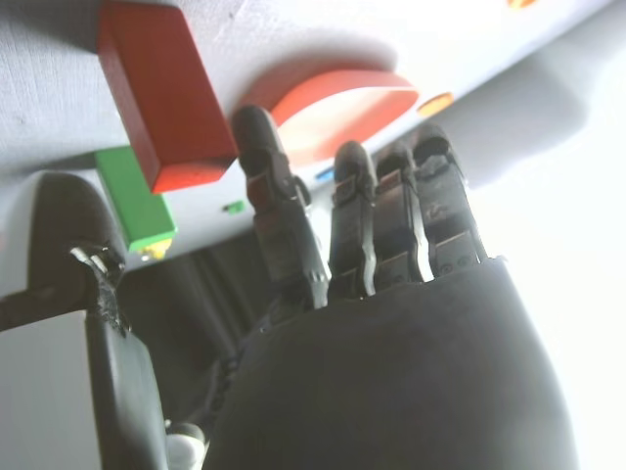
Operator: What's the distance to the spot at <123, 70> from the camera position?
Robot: 114 millimetres.
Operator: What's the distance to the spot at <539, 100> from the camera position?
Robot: 430 millimetres.
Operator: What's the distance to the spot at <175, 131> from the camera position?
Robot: 116 millimetres.
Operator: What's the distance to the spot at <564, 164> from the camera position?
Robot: 447 millimetres.
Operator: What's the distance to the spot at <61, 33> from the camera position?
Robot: 118 millimetres.
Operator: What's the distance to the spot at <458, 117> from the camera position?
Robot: 485 millimetres.
